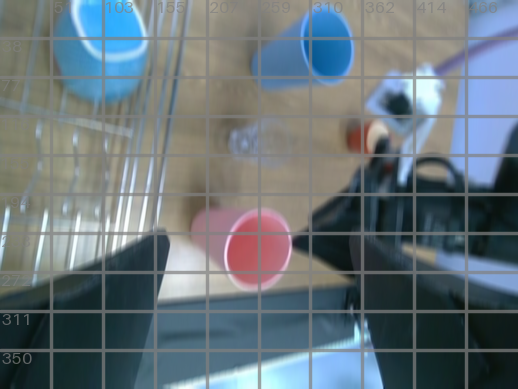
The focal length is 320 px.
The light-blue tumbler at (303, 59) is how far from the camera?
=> Around 361 mm
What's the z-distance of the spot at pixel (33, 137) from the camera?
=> Around 329 mm
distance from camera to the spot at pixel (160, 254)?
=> Around 136 mm
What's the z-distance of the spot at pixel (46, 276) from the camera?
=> Around 345 mm
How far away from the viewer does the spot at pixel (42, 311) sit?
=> Around 65 mm
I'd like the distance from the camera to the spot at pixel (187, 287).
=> Around 445 mm
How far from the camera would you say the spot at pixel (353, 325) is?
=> Around 658 mm
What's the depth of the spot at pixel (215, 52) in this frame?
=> Around 436 mm
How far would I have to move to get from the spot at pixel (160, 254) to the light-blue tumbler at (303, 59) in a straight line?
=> Around 304 mm
